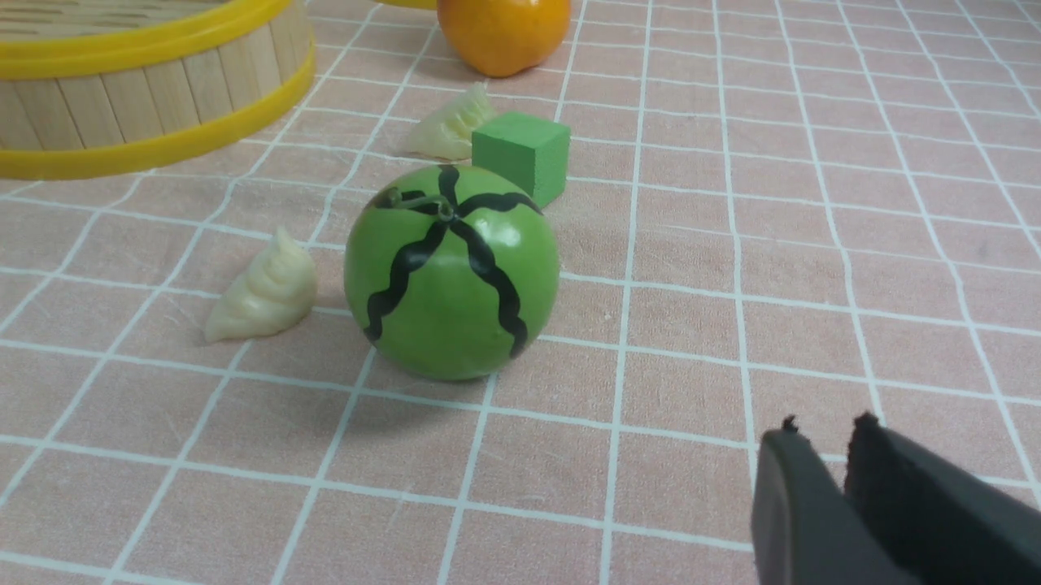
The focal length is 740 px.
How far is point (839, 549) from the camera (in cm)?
8.3
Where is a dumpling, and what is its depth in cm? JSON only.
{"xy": [265, 303], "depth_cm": 28.4}
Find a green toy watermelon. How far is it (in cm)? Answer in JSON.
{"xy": [453, 261], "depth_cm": 22.7}
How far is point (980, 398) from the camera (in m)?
0.28
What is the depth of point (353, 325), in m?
0.30
